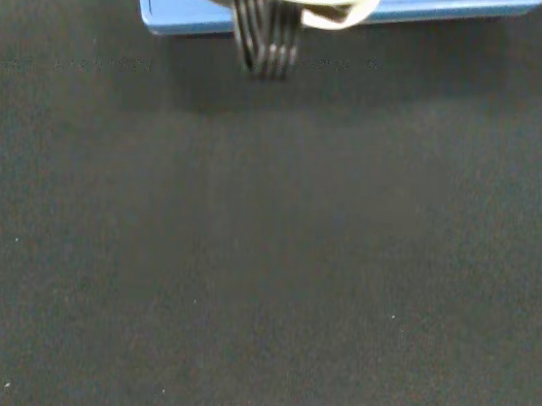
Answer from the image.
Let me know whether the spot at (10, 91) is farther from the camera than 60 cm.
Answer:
No
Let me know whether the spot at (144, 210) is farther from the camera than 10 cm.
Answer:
Yes
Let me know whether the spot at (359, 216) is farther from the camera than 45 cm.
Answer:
No
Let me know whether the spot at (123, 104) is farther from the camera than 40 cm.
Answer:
No
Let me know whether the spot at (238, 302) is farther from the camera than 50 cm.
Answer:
No
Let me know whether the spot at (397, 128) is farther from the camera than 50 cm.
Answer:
No
